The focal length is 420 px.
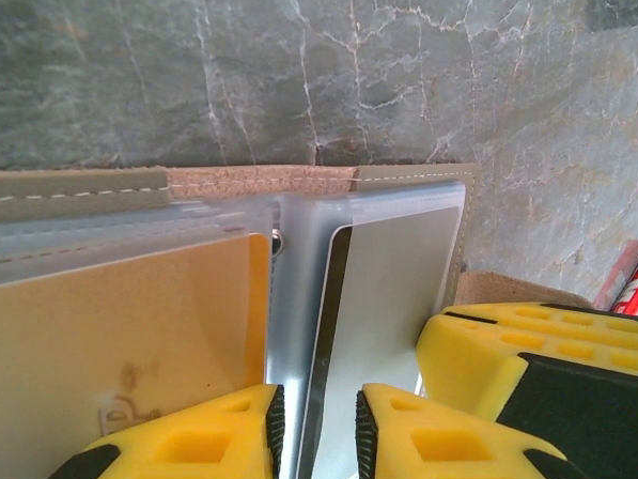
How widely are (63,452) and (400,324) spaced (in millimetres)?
85

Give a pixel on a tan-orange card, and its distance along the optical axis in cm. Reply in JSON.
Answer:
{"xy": [117, 342], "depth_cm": 6.4}

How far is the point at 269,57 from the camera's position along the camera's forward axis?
0.261 feet

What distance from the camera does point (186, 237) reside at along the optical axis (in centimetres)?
6.8

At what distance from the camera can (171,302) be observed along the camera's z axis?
2.68 inches

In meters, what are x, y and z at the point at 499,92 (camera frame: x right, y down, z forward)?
(0.057, -0.047, 0.134)

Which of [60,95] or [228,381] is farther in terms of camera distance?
[228,381]

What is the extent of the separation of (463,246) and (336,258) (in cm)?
7.5

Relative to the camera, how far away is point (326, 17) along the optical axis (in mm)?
85

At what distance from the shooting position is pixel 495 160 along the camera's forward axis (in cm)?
14.5

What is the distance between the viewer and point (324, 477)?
115 mm

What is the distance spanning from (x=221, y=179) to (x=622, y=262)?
1.110 feet

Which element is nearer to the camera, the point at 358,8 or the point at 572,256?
the point at 358,8

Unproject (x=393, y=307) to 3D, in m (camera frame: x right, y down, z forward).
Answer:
(0.020, 0.018, 0.114)

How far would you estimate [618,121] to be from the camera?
0.693 feet

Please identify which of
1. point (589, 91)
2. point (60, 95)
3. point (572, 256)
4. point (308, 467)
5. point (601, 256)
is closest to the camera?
point (60, 95)

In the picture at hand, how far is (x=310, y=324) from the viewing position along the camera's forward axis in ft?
0.302
